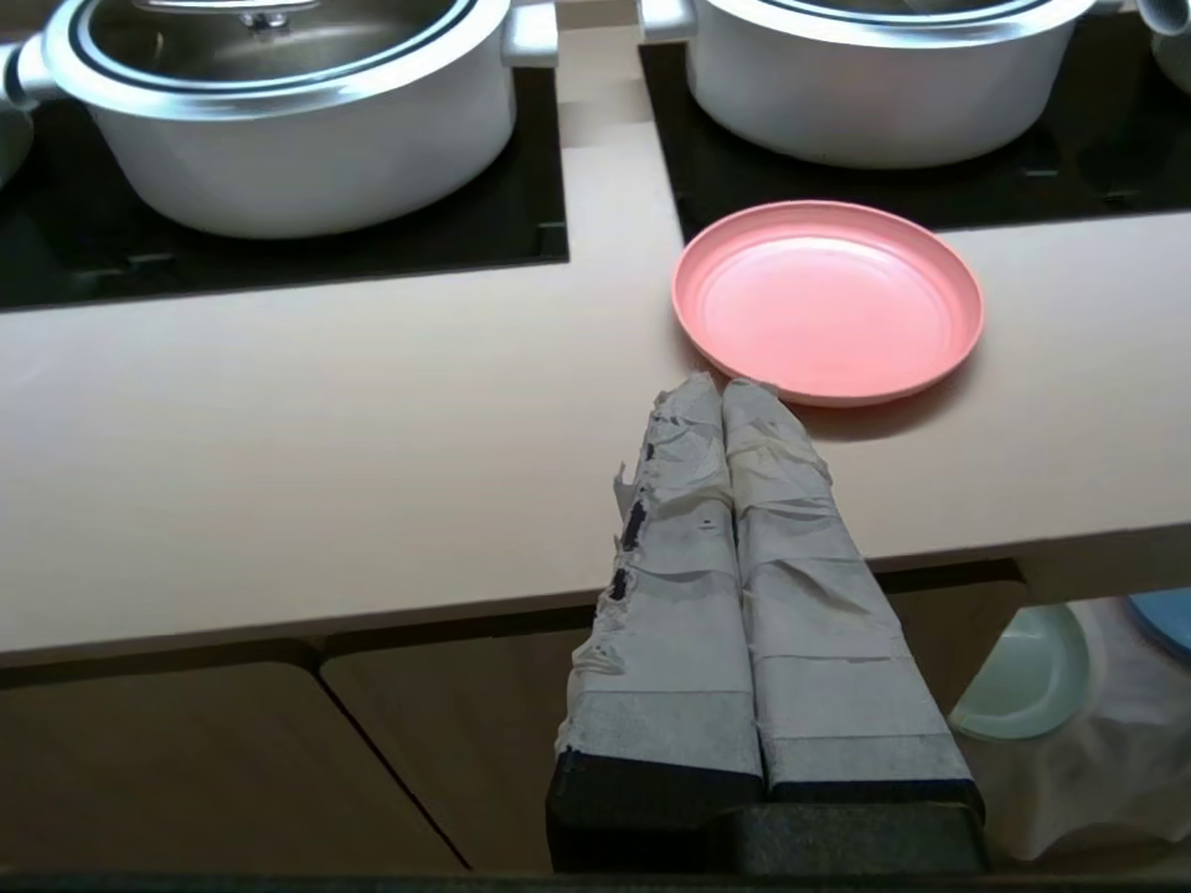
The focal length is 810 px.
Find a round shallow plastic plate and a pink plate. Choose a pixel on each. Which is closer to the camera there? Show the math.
Round shallow plastic plate: pixel (1024, 696), depth ≈ 79.1 cm
Pink plate: pixel (825, 293), depth ≈ 54.9 cm
Depths: 54.9 < 79.1
Closer: pink plate
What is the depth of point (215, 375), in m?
0.512
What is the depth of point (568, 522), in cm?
43.4
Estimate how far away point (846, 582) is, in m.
0.099
